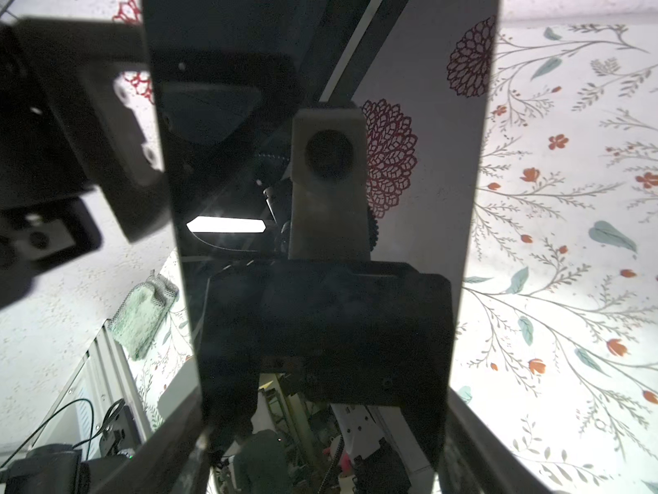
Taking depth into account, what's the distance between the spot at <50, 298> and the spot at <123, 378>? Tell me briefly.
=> Just about 204 millimeters.
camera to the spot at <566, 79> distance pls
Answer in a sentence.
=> That's 301 millimeters.
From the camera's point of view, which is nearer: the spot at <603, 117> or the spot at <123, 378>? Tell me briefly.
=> Going with the spot at <603, 117>.
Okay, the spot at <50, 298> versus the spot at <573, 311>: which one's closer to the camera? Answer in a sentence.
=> It's the spot at <573, 311>.
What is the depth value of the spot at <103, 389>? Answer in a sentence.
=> I'd estimate 514 millimeters.
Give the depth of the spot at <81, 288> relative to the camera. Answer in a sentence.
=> It's 541 millimeters away.
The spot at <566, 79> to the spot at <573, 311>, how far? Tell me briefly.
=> About 236 millimeters, straight-line.
